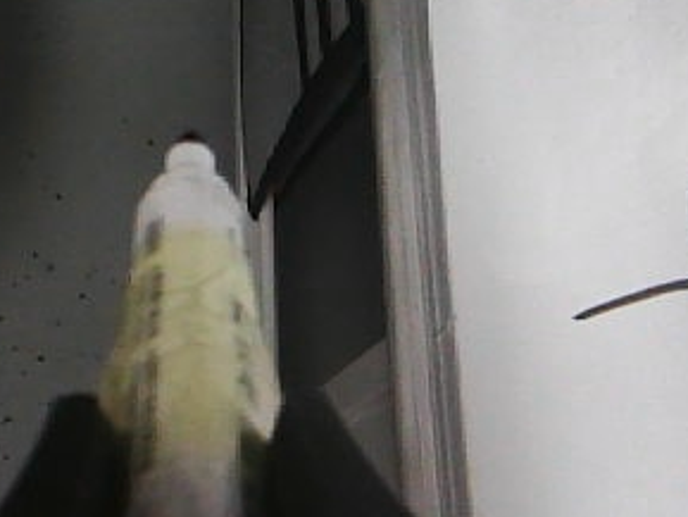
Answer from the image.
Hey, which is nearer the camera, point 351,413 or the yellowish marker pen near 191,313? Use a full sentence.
For point 351,413 versus the yellowish marker pen near 191,313, closer to the camera is the yellowish marker pen near 191,313.
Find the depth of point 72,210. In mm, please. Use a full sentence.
Relative to the camera, point 72,210 sits at a depth of 1227mm.
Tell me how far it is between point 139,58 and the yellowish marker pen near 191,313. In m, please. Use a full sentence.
Measured point to point, point 139,58 and the yellowish marker pen near 191,313 are 1.229m apart.
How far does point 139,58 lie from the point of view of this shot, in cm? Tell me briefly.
The camera sees point 139,58 at a depth of 130.1cm.
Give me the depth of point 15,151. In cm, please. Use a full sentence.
From where the picture was taken, point 15,151 is about 123.4cm away.
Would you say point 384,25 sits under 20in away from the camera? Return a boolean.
true
